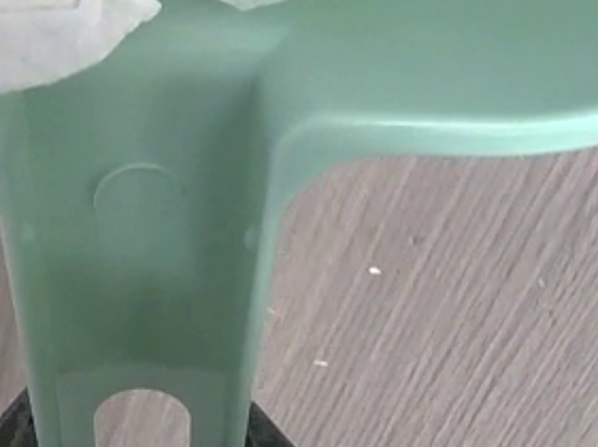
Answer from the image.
What distance separates point (54, 220) from the camera?
A: 1.0 centimetres B: 4.2 centimetres C: 2.0 centimetres D: 8.6 centimetres
-> D
What's the camera depth reading for point (530, 360)?
A: 18.8 centimetres B: 27.1 centimetres
-> B
What's the depth of point (313, 277) in this frame?
A: 47.2 centimetres B: 13.7 centimetres C: 25.4 centimetres
-> C
Work out how far point (579, 162) is from the camera's viewpoint.
A: 14.6 centimetres B: 24.9 centimetres
-> B
Tell me the distance from the viewpoint to point (588, 437).
A: 28.3 centimetres B: 54.3 centimetres
-> A
What's the 3D distance point (54, 220) to point (313, 277)?
A: 17.2 centimetres B: 5.1 centimetres C: 9.4 centimetres
-> A
